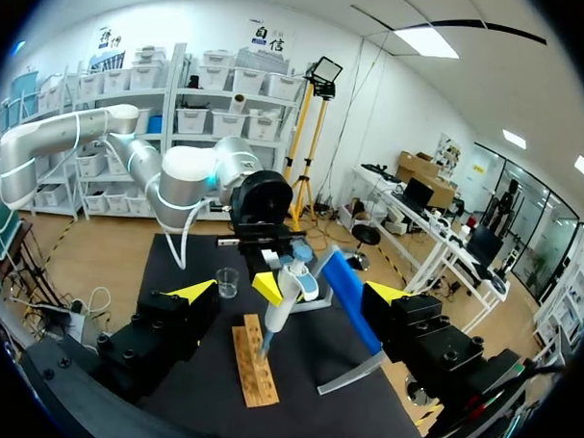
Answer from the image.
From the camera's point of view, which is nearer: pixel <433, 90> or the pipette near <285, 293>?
pipette near <285, 293>
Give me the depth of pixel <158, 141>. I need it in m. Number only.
1.78
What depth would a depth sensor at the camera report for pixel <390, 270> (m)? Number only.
2.12
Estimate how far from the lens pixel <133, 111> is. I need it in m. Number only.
0.41
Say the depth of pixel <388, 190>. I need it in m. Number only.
2.08
